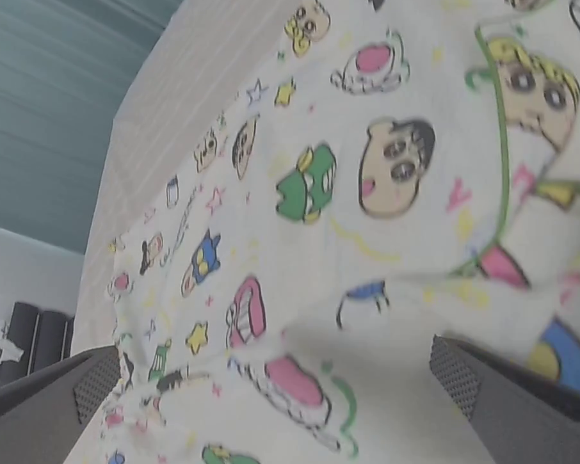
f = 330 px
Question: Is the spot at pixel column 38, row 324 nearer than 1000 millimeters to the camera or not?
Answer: no

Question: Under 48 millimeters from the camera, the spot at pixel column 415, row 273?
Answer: no

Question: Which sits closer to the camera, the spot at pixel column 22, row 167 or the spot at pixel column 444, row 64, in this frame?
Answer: the spot at pixel column 444, row 64

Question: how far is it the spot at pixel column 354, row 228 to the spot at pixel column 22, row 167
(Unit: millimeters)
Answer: around 2060 millimeters

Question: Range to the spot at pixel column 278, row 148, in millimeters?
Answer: around 217 millimeters

